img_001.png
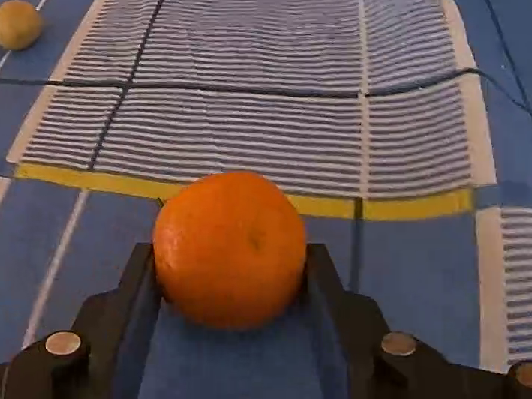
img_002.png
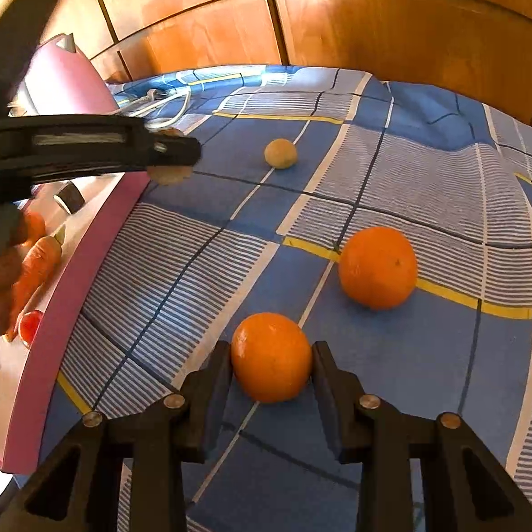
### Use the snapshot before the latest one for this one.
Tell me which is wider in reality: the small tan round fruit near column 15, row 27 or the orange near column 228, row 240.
the orange

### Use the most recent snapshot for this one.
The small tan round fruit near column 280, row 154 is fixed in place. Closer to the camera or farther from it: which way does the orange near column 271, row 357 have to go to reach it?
farther

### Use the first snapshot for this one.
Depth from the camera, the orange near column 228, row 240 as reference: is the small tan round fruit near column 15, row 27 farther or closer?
farther

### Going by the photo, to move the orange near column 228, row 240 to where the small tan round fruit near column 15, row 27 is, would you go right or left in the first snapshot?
left

